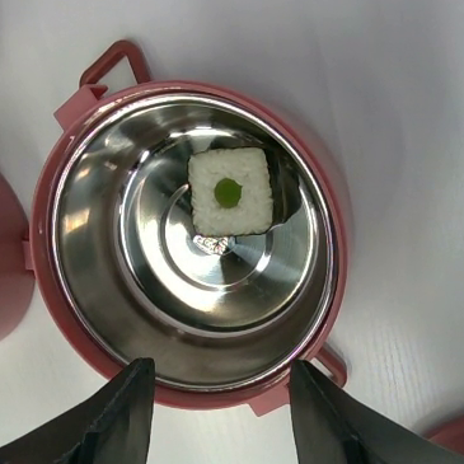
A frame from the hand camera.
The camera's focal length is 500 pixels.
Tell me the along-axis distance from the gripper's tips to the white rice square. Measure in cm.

11.7 centimetres

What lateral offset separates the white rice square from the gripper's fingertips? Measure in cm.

right 0.8 centimetres

